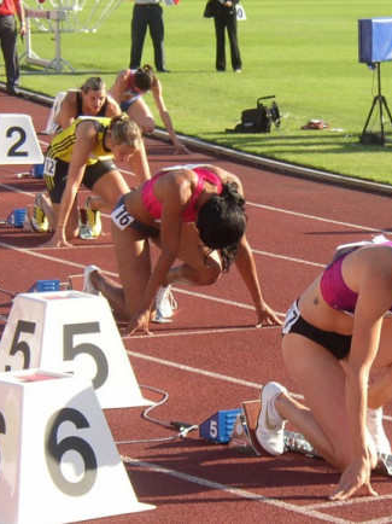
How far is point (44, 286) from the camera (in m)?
8.48
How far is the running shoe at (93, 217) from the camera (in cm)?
1145.3
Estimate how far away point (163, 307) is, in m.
8.79
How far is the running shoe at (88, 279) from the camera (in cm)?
887.5
